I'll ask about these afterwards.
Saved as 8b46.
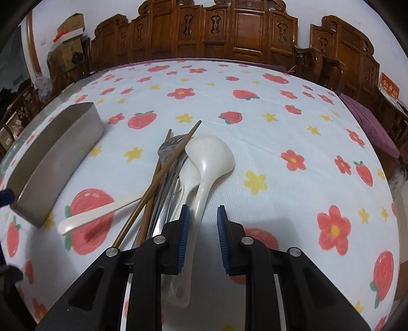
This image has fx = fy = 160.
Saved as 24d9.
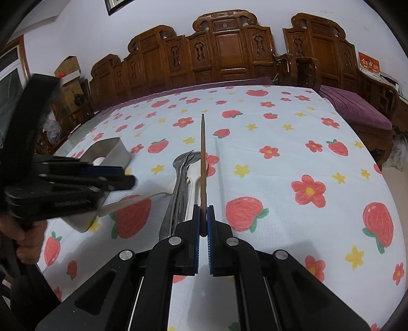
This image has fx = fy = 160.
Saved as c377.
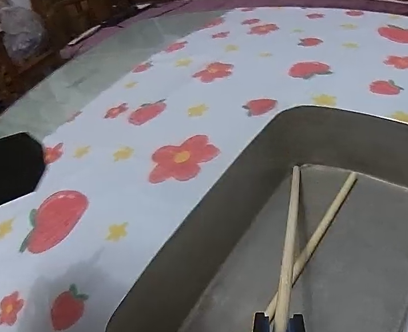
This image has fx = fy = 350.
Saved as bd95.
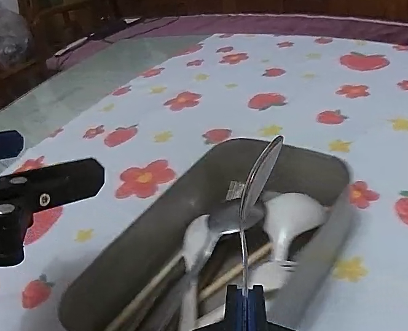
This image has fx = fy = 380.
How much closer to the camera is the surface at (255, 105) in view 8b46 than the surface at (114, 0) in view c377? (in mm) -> 1483 mm.
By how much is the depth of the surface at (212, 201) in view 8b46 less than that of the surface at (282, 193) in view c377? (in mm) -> 109 mm.
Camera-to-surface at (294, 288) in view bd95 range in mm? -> 201 mm.
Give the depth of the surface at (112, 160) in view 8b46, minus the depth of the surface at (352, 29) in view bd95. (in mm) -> -862 mm.
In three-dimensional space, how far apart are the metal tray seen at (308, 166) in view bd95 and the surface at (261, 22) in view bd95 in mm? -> 1119 mm.
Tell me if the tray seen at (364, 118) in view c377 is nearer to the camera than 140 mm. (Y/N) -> N.
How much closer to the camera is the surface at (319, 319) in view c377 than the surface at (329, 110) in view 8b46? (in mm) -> 93 mm.
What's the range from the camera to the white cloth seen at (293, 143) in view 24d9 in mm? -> 254 mm.
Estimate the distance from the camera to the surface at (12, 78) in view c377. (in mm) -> 1350 mm.
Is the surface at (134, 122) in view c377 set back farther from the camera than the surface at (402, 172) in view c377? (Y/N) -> Y.
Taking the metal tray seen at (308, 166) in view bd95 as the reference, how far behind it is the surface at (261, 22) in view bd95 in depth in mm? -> 988 mm.
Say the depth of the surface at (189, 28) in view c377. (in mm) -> 696 mm.
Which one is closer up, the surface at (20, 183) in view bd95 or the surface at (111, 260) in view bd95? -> The surface at (20, 183) in view bd95.
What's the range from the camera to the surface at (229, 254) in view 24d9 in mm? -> 73 mm.
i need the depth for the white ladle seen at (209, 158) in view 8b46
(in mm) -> 145 mm.
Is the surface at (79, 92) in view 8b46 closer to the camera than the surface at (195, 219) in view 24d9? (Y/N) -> N.
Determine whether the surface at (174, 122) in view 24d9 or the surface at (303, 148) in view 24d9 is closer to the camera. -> The surface at (303, 148) in view 24d9.
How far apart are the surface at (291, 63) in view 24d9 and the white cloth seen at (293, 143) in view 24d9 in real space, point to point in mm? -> 522 mm.
